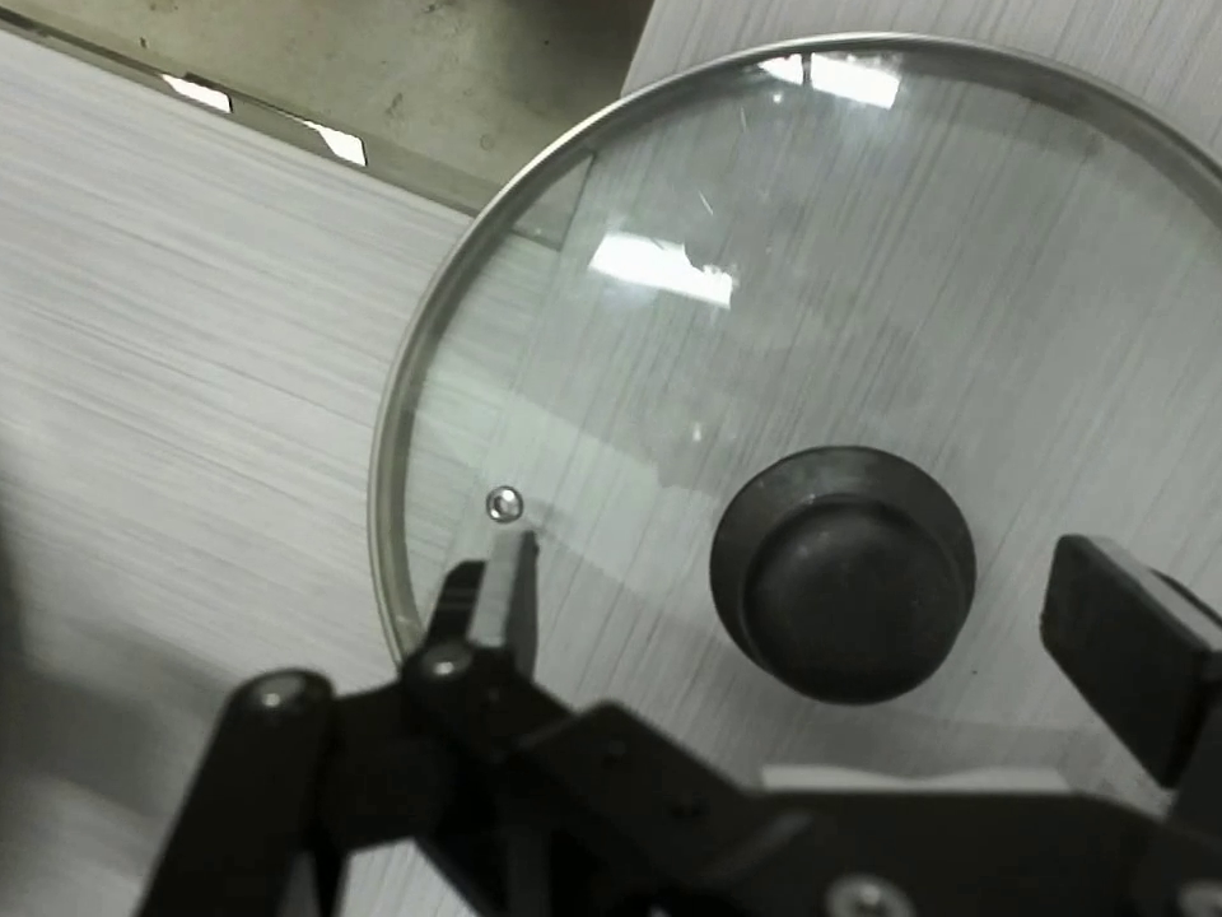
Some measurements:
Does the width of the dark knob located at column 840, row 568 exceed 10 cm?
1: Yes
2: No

2

